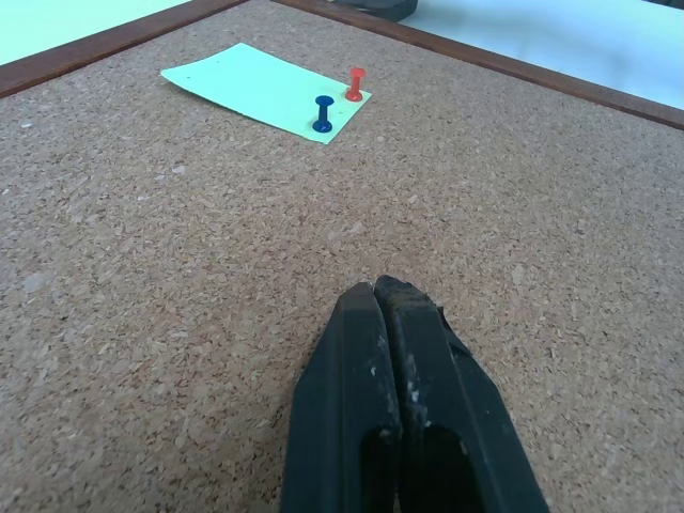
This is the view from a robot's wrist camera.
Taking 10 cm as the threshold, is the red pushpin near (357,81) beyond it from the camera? yes
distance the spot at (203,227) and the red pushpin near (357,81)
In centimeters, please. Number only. 9.9
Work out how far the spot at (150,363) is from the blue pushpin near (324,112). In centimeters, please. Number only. 10.7
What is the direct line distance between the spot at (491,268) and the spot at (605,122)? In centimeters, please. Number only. 12.7
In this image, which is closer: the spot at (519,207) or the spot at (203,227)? spot at (203,227)
